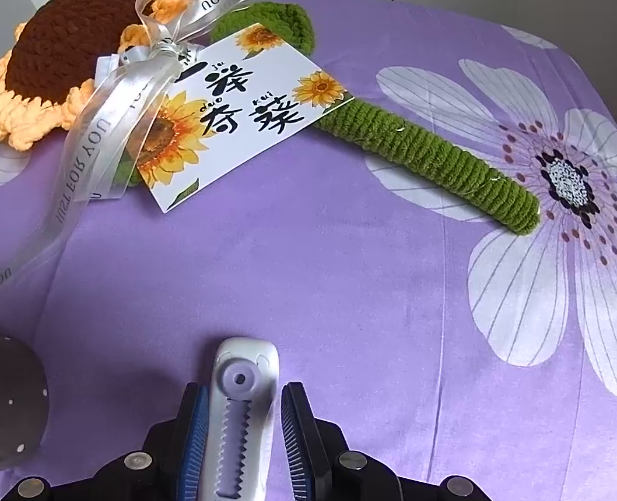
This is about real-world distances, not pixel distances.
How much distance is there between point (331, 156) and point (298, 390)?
0.126 m

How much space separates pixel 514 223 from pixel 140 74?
19.4cm

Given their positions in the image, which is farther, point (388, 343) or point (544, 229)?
point (544, 229)

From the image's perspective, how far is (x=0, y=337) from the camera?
0.120 meters

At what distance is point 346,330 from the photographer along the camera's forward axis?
0.146 metres

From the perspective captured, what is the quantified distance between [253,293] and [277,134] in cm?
7.6

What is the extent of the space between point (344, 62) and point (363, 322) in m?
0.184

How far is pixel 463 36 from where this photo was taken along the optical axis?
26.0 centimetres

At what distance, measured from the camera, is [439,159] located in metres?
0.163

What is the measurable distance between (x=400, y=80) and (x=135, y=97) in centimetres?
16.8

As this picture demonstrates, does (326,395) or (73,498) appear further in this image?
(326,395)

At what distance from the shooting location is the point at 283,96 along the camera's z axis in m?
0.172

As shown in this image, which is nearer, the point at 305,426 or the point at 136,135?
the point at 305,426

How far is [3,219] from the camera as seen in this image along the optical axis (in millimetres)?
183

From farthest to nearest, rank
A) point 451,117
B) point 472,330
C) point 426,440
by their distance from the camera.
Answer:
point 451,117 > point 472,330 > point 426,440

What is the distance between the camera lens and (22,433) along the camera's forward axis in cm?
10.5

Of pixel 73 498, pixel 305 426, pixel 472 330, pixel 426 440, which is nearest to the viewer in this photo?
pixel 73 498

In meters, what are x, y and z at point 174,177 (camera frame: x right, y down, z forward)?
(-0.062, -0.036, 0.159)

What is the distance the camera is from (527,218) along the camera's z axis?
153 mm

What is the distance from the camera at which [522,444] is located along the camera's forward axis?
0.120 meters

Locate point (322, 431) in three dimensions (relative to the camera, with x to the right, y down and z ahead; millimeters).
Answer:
(5, 47, 87)

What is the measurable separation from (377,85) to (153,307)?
0.192 meters

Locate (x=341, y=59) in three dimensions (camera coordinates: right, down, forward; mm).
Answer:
(29, -138, 234)
